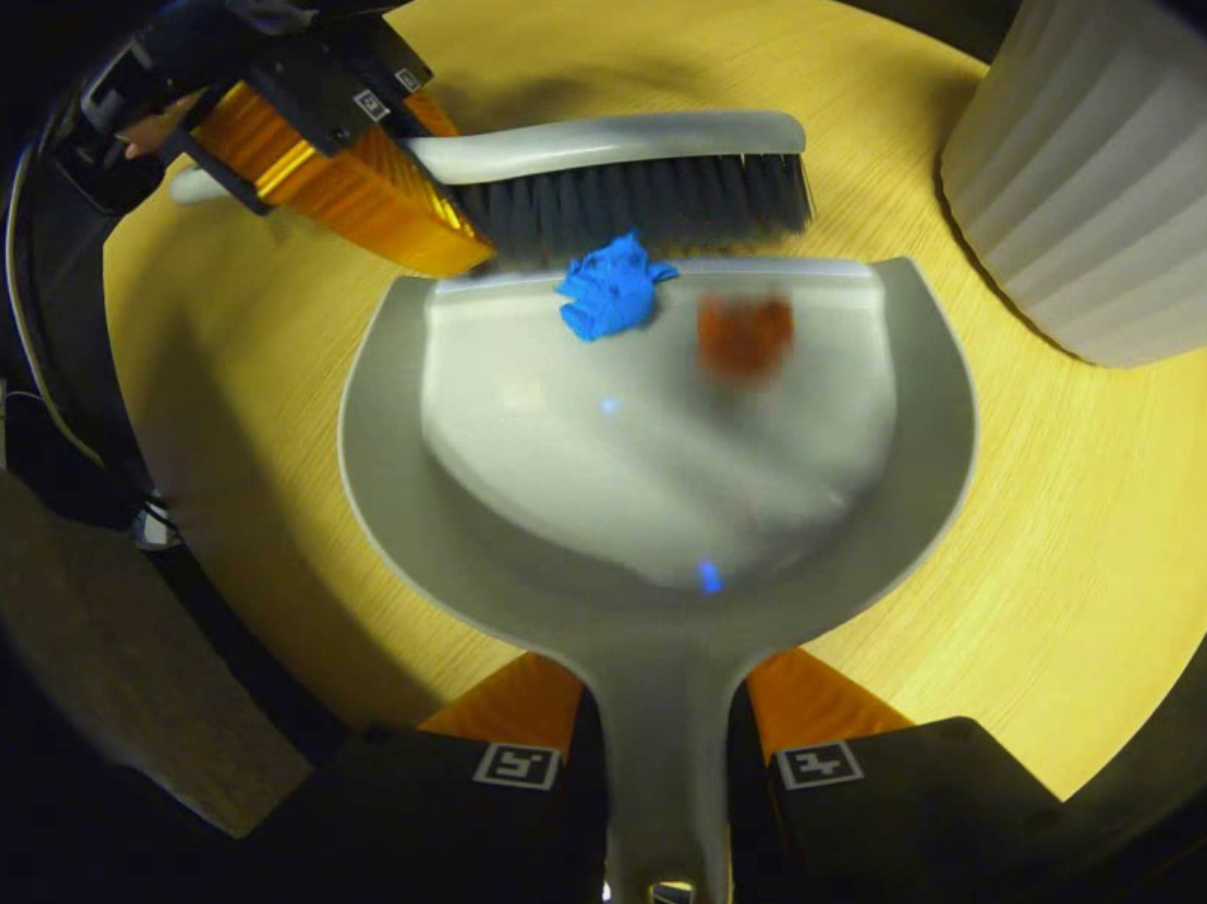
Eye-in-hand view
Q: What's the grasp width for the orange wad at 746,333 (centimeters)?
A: 3.7 centimeters
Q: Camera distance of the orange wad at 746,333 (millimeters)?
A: 184 millimeters
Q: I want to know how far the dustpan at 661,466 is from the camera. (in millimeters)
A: 174 millimeters
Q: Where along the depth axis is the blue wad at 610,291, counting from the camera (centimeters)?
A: 17.4 centimeters
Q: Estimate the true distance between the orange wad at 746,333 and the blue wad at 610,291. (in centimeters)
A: 5.6 centimeters
